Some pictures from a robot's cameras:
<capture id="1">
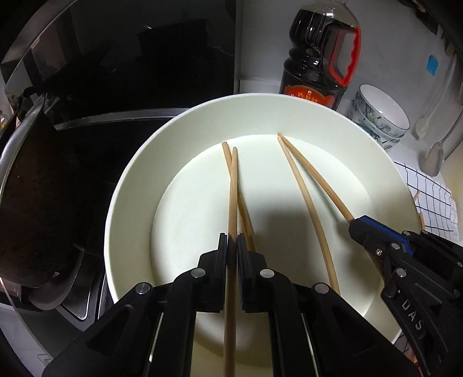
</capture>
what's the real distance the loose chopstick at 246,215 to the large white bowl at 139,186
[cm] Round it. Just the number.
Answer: 10
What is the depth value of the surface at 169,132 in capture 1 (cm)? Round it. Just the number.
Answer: 15
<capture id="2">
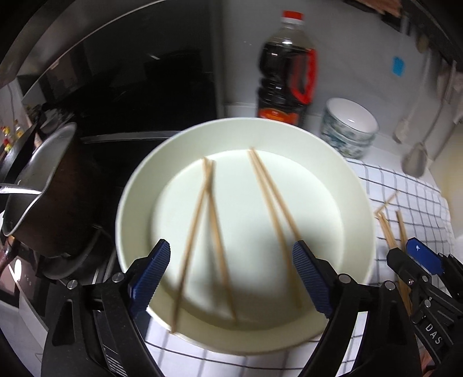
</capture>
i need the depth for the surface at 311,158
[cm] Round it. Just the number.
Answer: 25
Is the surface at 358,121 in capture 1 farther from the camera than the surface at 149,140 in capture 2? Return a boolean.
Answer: false
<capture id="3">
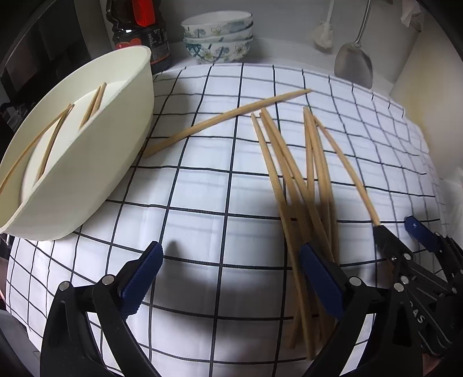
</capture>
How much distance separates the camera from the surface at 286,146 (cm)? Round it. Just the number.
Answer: 16
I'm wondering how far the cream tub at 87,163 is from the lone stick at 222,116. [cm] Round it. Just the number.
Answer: 14
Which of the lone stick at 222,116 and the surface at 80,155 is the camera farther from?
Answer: lone stick at 222,116
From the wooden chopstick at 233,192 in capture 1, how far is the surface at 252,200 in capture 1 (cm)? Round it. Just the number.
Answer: 2
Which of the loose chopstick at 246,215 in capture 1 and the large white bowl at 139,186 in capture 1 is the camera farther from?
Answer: loose chopstick
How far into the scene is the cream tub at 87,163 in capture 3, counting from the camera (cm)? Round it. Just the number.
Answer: 9
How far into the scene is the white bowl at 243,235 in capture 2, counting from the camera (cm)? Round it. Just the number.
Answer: 21
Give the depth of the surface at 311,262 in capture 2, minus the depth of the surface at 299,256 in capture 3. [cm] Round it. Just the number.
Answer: -4
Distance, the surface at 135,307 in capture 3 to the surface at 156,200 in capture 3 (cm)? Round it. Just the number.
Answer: 9
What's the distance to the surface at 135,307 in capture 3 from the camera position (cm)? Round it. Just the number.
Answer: 6
